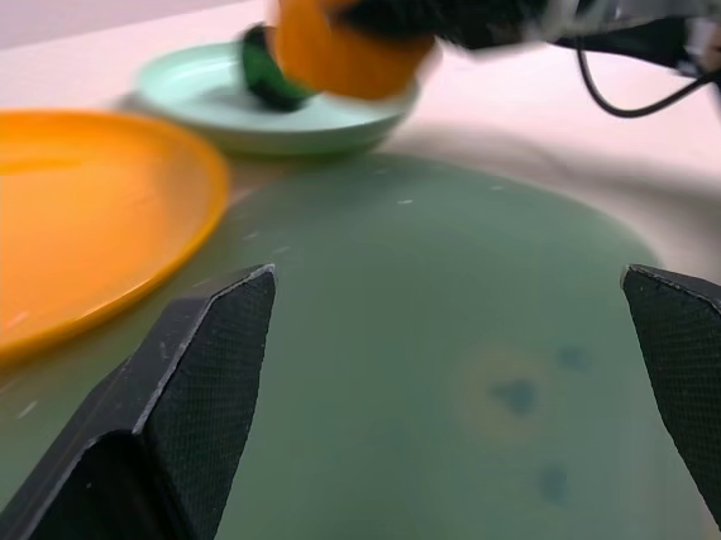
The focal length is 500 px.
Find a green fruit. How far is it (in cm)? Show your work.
Position in the image: (266, 81)
Edge pixels: (242, 39), (295, 110)
Apparent span = √((295 - 242)² + (110 - 39)²) = 89 px
Physical span ≈ 5.6 cm
Depth = focal length × physical span / apparent span = 500 × 5.6 / 89 = 31.5 cm
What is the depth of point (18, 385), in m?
0.15
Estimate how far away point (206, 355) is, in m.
0.07
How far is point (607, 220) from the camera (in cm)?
28.1
